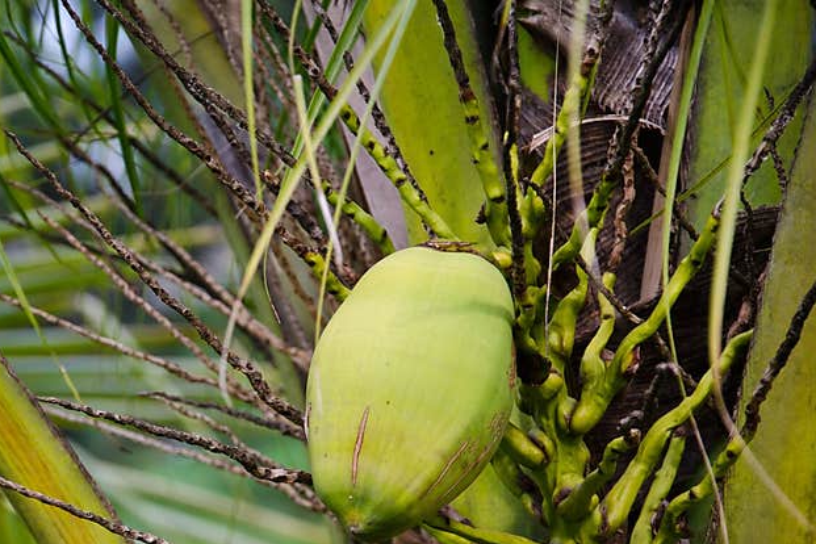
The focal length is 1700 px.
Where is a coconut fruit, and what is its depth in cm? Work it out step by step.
Location: (409, 389)
Endpoints: (359, 536), (459, 252)
Size in the image = sqrt((459 - 359)^2 + (536 - 252)^2) = 301 px
Real size ≈ 22.5 cm
Depth = focal length * real size / size in the image = 1700 * 22.5 / 301 = 127.1 cm
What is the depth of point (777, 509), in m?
1.41
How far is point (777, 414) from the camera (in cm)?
141.3
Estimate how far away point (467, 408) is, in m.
1.26
